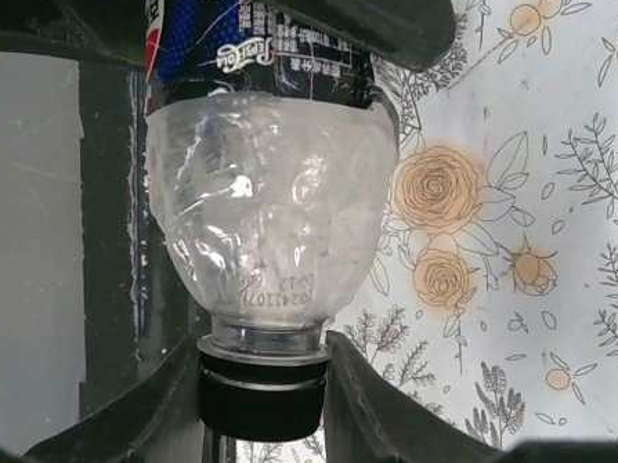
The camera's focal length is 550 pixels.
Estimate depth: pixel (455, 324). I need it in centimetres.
~25.4 centimetres
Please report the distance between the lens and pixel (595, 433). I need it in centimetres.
~22.7 centimetres
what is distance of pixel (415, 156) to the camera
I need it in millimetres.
~260 millimetres
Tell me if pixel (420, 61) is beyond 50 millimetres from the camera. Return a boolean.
True
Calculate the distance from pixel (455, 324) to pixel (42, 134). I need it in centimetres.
~32.3 centimetres
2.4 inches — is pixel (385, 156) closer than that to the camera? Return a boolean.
False
